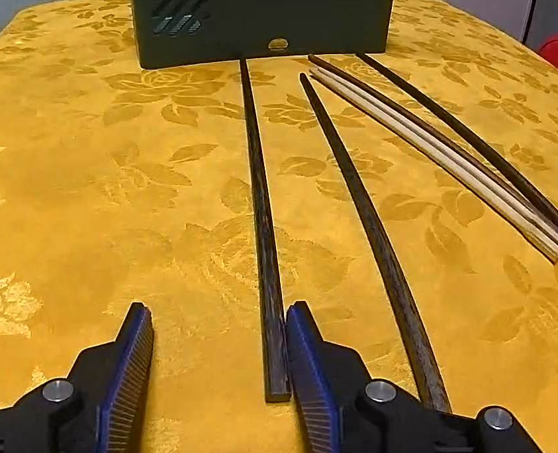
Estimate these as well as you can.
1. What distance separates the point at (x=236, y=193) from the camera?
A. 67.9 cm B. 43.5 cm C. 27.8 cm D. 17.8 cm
D
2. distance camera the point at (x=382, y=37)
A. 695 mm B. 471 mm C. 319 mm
C
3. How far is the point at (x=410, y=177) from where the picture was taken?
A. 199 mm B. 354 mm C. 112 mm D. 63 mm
A
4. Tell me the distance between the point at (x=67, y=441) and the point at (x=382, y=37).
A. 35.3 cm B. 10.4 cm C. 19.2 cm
A
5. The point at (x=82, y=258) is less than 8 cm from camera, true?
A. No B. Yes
A
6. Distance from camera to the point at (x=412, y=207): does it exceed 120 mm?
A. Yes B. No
A
